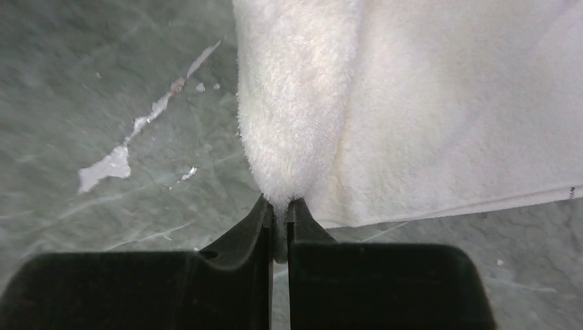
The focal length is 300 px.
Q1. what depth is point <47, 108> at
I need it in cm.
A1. About 15.4 cm

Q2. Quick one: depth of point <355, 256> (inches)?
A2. About 1.3 in

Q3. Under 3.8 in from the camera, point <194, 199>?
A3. No

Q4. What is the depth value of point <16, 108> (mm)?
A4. About 154 mm

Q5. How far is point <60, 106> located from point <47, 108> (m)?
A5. About 0.007 m

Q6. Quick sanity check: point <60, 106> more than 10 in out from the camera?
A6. No

